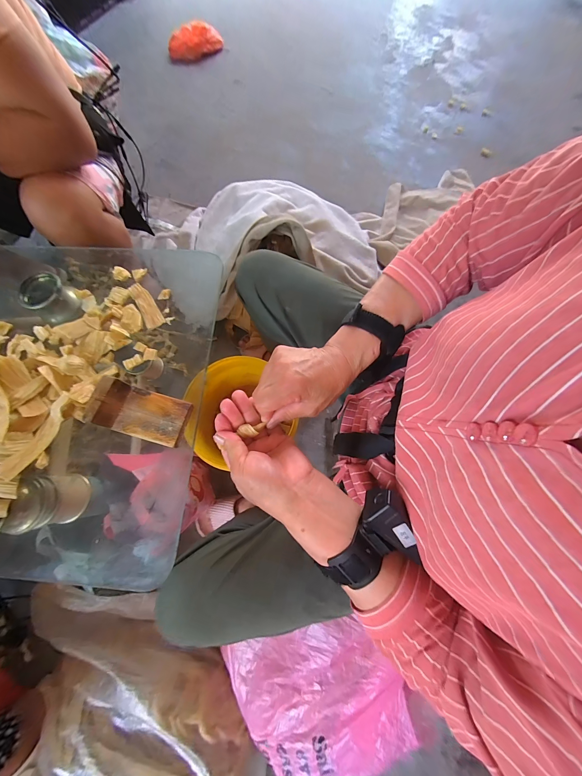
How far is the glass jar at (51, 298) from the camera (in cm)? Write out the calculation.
Edge pixels: (27, 277), (70, 321)
Physical size ≈ 10.6 cm
Size in the image = sqrt((70 - 27)^2 + (321 - 277)^2) = 62 px
Focal length ≈ 280 px
Depth = focal length * physical size / size in the image = 280 * 10.6 / 62 = 47.9 cm
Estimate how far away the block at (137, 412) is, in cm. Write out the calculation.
Edge pixels: (91, 397), (185, 427)
Physical size ≈ 12.6 cm
Size in the image = sqrt((185 - 91)^2 + (427 - 397)^2) = 99 px
Depth = focal length * physical size / size in the image = 280 * 12.6 / 99 = 35.6 cm
